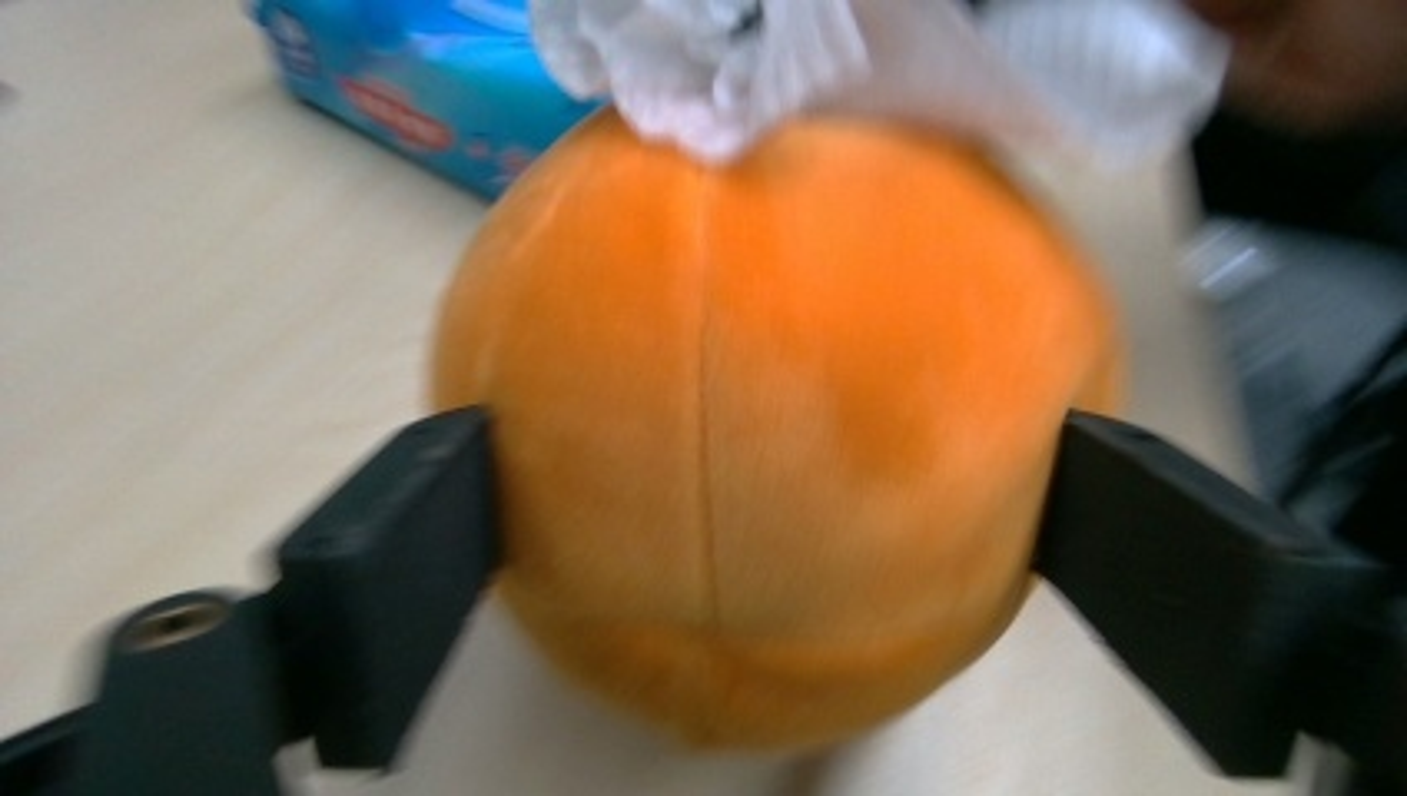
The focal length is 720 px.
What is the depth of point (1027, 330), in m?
0.087
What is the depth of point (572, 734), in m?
0.151
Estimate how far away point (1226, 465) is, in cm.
21.7
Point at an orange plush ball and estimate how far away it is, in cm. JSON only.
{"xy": [778, 346], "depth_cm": 8.2}
